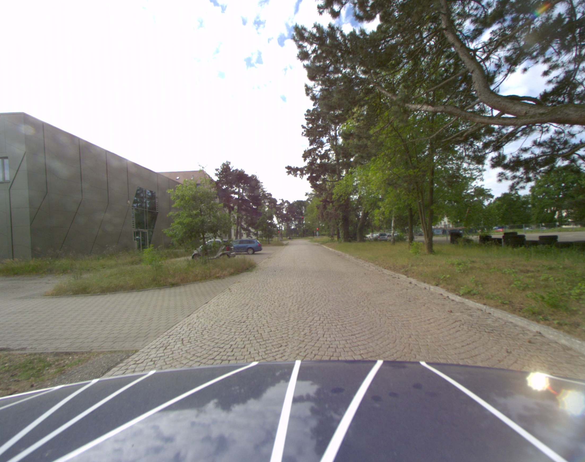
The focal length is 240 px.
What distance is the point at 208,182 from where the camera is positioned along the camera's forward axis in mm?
13533

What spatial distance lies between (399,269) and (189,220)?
33.0 feet

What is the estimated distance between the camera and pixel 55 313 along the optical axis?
5914mm

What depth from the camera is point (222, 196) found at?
50.2 meters

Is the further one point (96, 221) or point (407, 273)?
point (96, 221)

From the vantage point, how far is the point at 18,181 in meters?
16.5

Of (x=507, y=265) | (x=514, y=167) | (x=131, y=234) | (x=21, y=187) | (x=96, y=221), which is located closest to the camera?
(x=507, y=265)

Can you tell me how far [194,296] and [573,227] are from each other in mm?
79607

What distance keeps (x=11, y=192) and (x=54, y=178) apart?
2.45 meters

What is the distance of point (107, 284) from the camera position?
24.9ft

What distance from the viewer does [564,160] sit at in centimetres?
798

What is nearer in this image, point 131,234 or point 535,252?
point 535,252

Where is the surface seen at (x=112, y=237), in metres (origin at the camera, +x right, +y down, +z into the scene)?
(-16.86, 0.67, 23.24)

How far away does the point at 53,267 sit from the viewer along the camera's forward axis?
12.5 metres

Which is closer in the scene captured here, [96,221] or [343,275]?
[343,275]

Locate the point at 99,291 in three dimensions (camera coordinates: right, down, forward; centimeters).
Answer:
(-580, 184, 744)

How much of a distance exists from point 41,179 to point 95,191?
438 centimetres

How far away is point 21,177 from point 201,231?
13712 millimetres

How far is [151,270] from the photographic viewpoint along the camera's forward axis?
8.96 metres

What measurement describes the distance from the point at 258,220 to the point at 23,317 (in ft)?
158

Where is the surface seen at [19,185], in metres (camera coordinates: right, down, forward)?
(-17.91, -2.92, 16.55)

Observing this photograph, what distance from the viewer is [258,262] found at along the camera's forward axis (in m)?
16.9

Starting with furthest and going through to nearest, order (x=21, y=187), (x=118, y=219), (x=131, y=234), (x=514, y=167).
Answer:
(x=131, y=234), (x=118, y=219), (x=21, y=187), (x=514, y=167)
